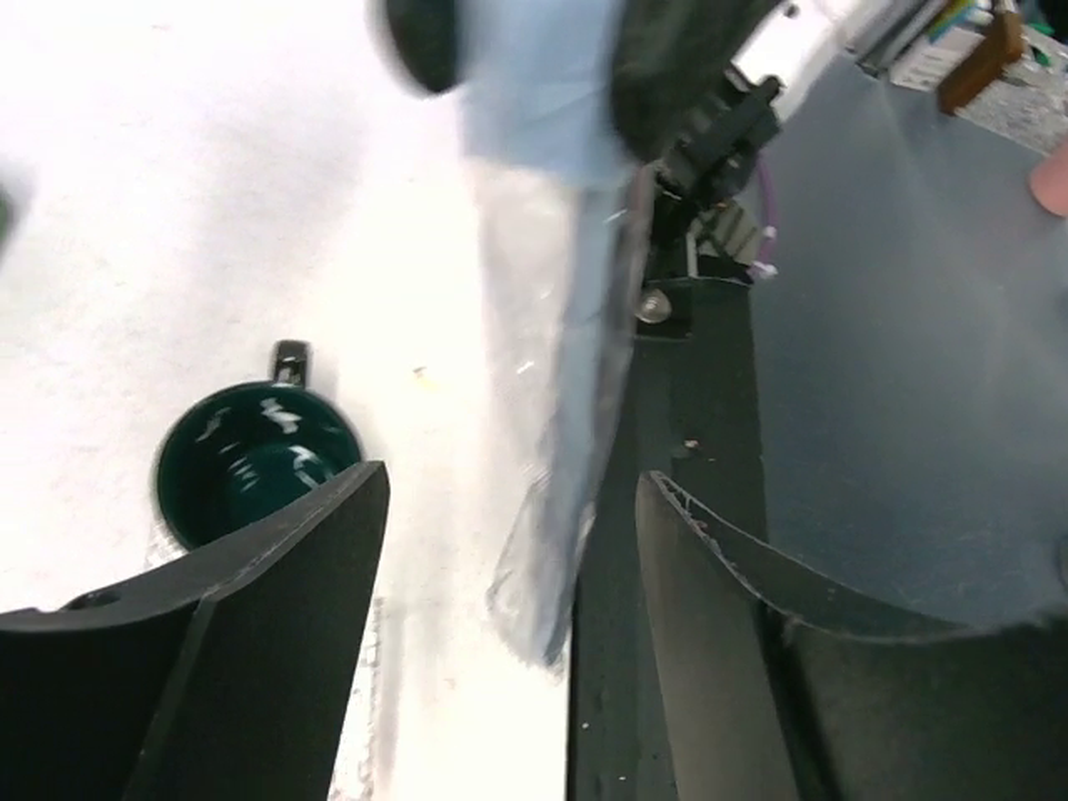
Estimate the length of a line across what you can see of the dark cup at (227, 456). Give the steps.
True span ≈ 8.1 cm
Edges: (155, 499), (324, 399)
Span in the image = √((324 − 155)² + (499 − 399)²) = 196 px
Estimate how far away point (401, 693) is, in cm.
35.3
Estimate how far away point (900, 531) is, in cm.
47.3
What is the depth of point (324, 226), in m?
0.438
